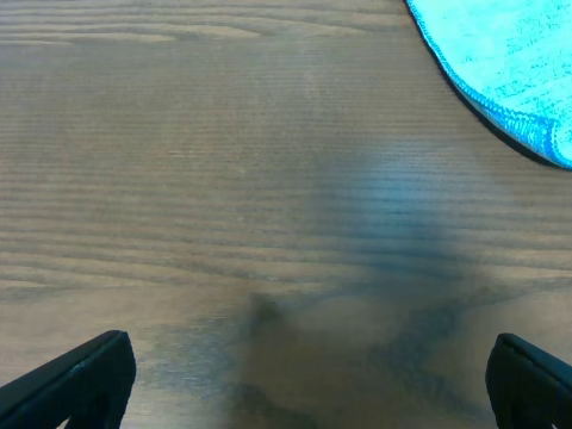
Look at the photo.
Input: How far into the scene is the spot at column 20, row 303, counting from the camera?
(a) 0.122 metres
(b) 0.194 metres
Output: b
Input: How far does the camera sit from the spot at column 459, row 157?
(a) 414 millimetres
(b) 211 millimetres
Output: b
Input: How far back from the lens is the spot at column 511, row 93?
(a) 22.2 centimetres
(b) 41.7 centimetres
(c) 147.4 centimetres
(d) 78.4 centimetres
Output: a
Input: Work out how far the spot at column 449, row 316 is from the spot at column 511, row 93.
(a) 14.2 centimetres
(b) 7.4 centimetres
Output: a
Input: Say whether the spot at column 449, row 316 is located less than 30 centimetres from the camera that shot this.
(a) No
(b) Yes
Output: b
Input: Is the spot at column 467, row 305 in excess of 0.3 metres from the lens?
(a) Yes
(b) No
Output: b
